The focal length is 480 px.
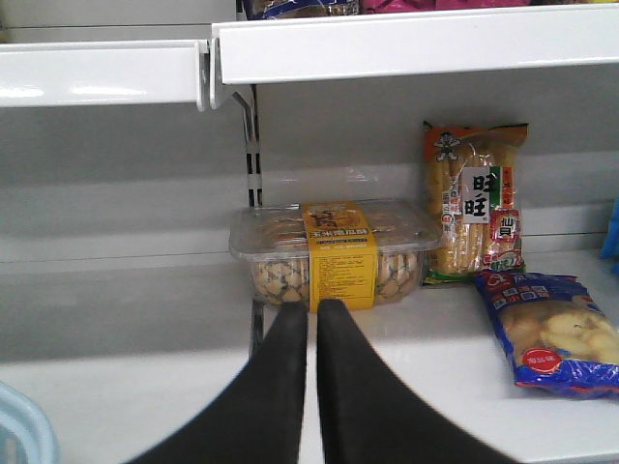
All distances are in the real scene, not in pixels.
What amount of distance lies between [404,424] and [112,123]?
0.607 m

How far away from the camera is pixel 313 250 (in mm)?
499

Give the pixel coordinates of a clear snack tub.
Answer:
(334, 251)

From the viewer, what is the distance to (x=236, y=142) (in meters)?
0.613

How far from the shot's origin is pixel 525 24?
249mm

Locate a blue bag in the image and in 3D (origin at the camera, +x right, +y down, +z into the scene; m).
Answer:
(551, 333), at (0.220, 0.108, 0.439)

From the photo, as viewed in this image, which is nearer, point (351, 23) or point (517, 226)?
point (351, 23)

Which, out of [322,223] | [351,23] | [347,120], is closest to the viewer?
[351,23]

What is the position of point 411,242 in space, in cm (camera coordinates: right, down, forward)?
(10.9, 2.8, 51.3)

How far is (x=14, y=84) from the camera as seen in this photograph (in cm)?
24.9

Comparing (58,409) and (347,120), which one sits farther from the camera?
(347,120)

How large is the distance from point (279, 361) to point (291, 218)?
1.634ft

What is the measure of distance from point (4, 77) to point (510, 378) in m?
0.444

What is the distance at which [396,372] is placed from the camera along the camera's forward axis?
1.474 feet

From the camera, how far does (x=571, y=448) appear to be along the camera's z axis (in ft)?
1.193

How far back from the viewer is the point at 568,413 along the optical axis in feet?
1.293

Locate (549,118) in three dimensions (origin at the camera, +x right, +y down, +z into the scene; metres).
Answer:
(0.309, -0.126, 0.622)

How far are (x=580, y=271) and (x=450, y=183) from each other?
0.697 feet

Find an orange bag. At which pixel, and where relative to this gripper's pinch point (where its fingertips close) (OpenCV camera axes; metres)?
[474,203], offset (0.200, -0.045, 0.466)

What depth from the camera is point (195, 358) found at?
1.589ft
